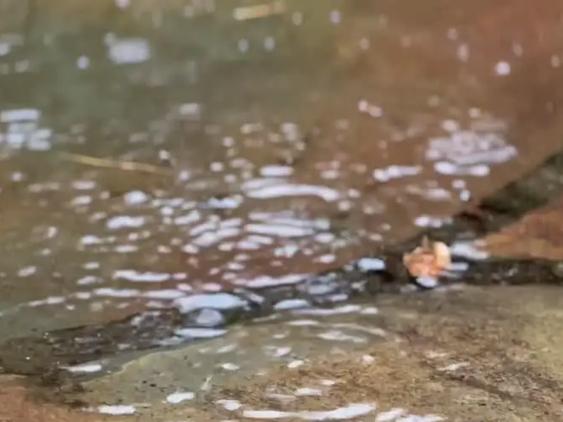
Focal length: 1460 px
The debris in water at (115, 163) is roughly 4 millimetres across.
